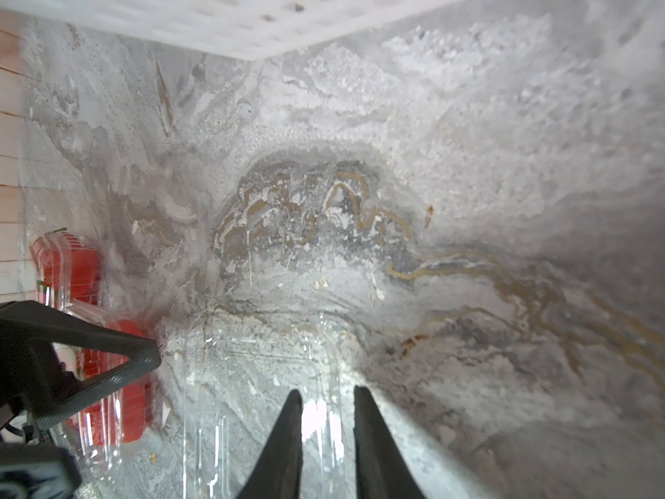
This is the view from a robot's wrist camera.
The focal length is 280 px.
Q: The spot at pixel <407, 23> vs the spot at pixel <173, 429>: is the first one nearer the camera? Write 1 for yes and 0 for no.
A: 1
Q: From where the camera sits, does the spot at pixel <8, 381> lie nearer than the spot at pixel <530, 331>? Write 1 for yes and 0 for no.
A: 0
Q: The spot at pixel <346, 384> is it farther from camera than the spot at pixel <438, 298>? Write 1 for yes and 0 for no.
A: 1
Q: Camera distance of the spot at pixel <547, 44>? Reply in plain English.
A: It's roughly 7.5 cm from the lens.
